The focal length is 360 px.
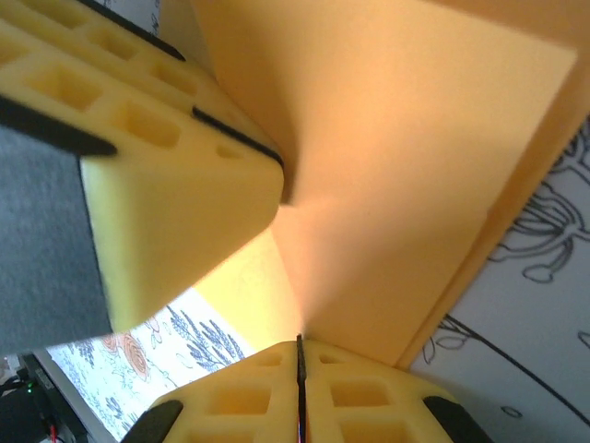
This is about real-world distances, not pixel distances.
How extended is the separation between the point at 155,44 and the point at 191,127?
0.032m

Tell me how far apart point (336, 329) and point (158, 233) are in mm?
48

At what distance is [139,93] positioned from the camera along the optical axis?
0.061 meters

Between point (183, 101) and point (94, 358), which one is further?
point (94, 358)

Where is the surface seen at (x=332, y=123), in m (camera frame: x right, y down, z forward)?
(0.007, -0.019, 0.069)

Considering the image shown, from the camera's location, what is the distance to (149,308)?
0.062m

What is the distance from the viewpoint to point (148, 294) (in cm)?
6.0

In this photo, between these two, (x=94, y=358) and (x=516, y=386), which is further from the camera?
(x=94, y=358)

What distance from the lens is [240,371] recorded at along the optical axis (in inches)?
2.89

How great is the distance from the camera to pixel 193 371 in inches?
5.60

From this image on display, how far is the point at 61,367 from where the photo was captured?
1.071 ft

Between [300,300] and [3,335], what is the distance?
0.058m

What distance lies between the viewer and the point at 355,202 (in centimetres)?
7.1

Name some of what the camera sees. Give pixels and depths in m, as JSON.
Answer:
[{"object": "orange sheet", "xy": [395, 138], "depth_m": 0.062}]

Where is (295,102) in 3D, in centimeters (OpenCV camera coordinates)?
(0.0, -2.4, 7.3)

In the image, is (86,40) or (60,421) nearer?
(86,40)

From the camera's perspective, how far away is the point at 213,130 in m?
0.067
